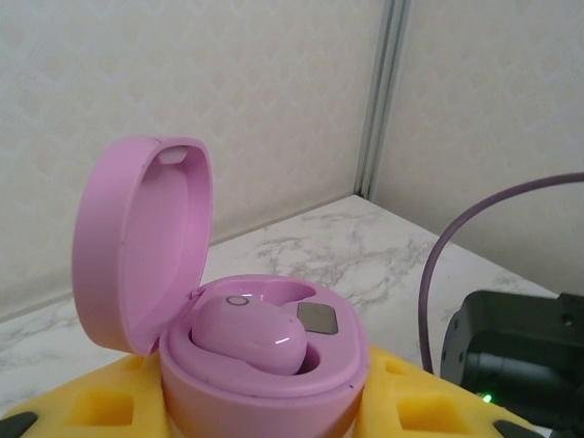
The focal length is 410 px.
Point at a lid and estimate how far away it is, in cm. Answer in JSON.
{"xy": [138, 244], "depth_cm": 8.6}
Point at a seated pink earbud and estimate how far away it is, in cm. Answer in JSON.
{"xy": [247, 337], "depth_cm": 7.3}
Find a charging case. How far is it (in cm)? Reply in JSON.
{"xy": [262, 415], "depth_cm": 6.4}
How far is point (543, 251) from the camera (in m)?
0.680
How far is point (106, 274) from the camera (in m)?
0.065
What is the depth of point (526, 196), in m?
0.676
